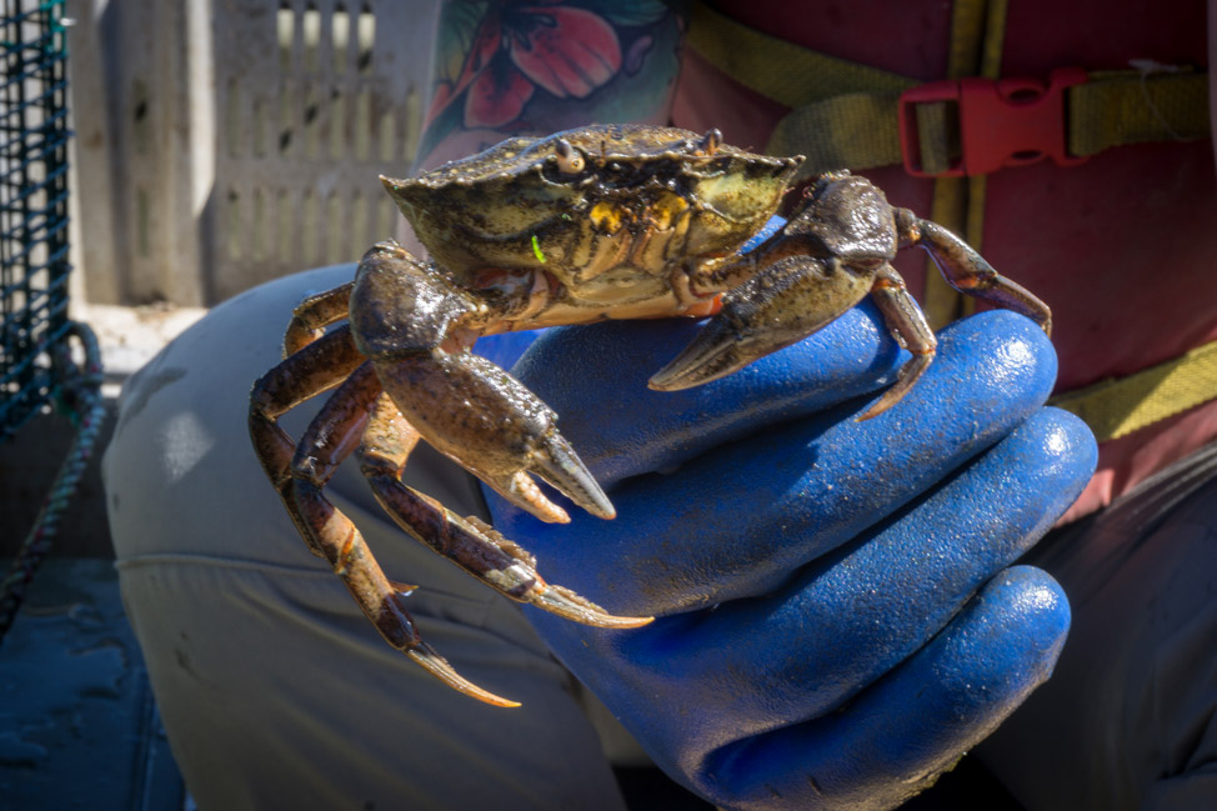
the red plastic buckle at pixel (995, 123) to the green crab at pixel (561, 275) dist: 164 mm
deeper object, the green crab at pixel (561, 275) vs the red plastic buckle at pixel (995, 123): The red plastic buckle
